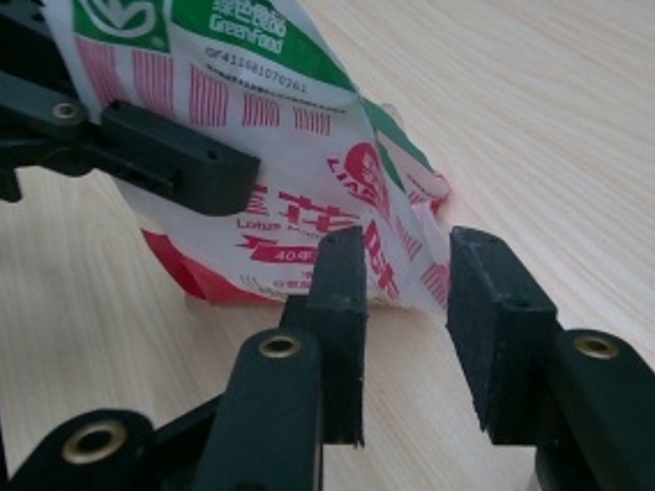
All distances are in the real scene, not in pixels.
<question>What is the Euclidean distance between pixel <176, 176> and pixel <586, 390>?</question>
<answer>11.2 cm</answer>
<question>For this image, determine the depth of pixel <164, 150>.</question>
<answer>13.1 cm</answer>
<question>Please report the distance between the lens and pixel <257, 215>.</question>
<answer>15.8 cm</answer>
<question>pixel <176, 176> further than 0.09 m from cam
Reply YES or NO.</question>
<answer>YES</answer>
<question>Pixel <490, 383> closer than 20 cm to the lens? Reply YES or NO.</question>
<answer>YES</answer>
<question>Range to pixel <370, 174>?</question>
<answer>14.1 cm</answer>
